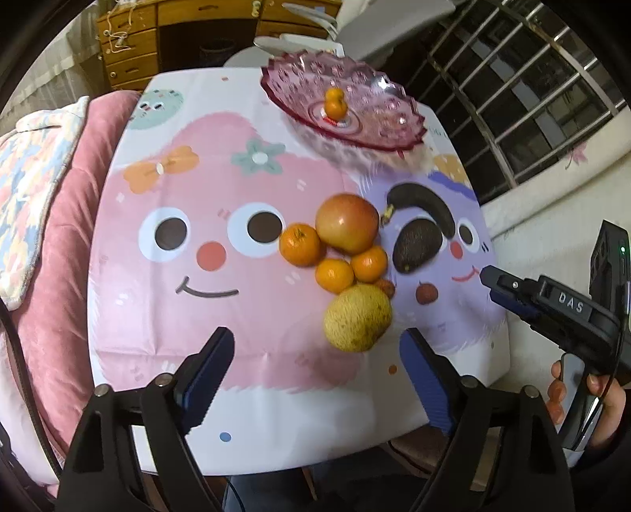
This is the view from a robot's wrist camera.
Because of the avocado, which side of the frame is the risky lane, left or right? Right
Ranked by vertical place in the image, with rank 1 nearest the top edge, which of the yellow pear or the apple has the higher-numbered rank? The yellow pear
Suppose the avocado moved straight down the image without any sideways drift. Would it end up in the left half of the frame? No
